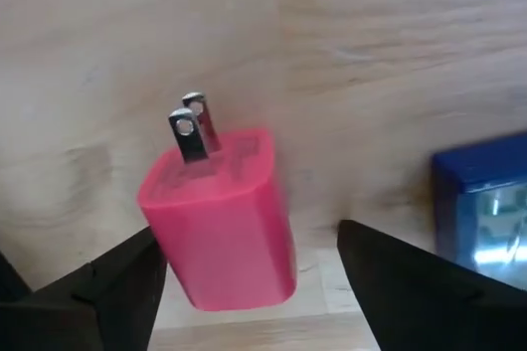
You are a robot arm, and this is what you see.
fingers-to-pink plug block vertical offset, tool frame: up by 2.3 centimetres
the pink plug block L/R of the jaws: left
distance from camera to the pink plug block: 7.6 centimetres
